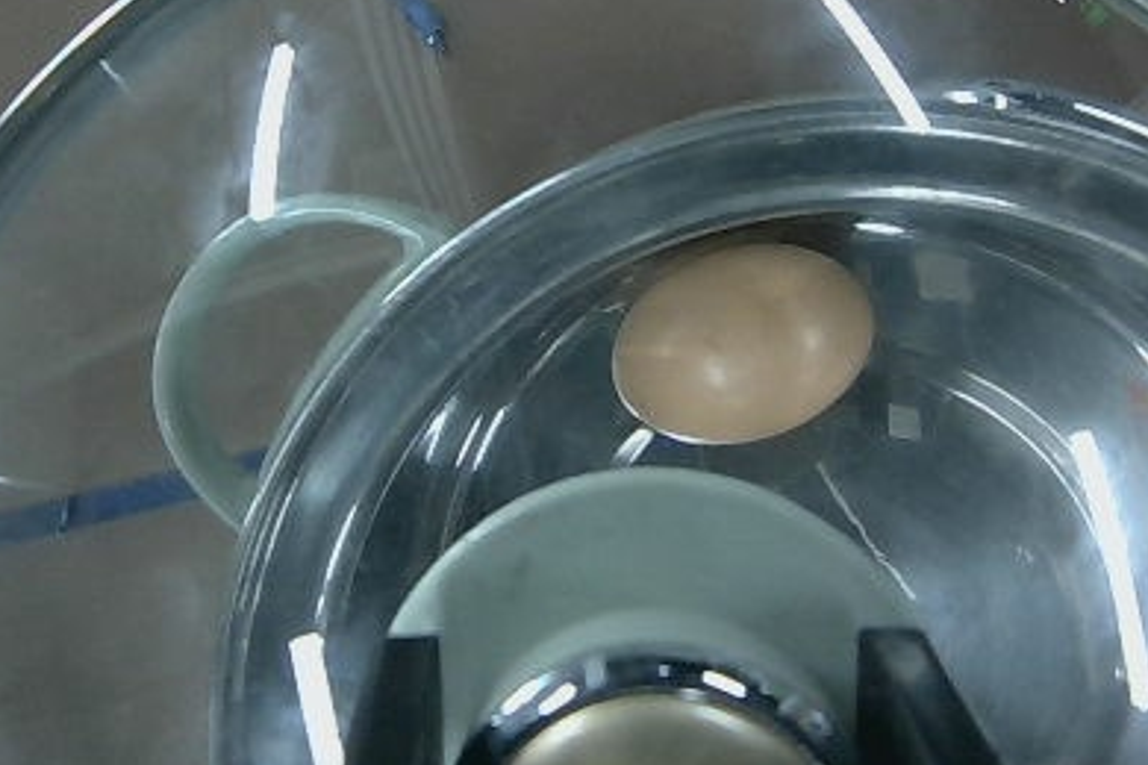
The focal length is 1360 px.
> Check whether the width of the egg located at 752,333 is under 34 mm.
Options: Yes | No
No
